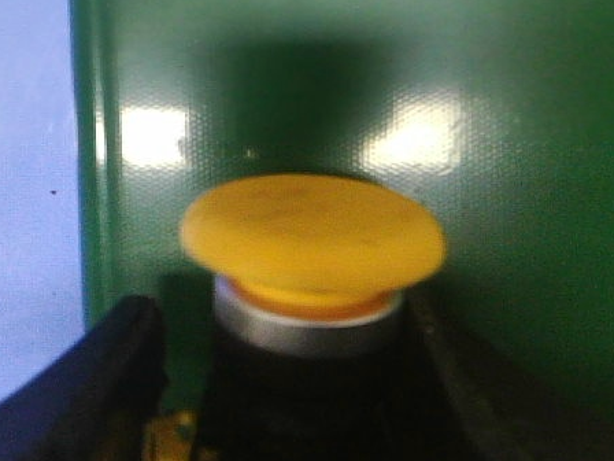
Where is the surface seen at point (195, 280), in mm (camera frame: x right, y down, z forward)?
(-23, 10, 136)

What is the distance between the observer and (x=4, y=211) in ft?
0.654

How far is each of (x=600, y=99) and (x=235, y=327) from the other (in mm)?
81

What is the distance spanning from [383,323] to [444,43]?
0.056 metres

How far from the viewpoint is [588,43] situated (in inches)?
5.04

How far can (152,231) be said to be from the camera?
0.442 feet

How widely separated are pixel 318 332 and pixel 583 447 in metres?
0.040

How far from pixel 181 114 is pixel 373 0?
1.70 inches

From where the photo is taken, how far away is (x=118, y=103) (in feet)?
0.428

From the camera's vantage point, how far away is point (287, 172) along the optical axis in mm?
133

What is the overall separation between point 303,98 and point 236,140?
1.6 centimetres

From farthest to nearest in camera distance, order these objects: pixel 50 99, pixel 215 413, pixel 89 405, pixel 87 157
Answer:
pixel 50 99
pixel 87 157
pixel 215 413
pixel 89 405

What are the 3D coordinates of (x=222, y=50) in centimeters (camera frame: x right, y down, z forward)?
(-1.6, -3.5, 12.8)

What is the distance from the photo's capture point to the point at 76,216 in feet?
0.655

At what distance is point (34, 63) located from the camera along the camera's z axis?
19.3cm

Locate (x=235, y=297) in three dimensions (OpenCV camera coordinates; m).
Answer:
(-0.012, 0.011, 0.109)

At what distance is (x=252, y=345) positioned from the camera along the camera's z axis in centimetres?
10.7

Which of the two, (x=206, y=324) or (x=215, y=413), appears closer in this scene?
(x=215, y=413)

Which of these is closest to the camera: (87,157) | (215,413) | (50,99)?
(215,413)

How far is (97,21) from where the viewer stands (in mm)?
127

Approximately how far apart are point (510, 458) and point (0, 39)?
180mm

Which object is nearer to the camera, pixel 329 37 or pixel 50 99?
pixel 329 37
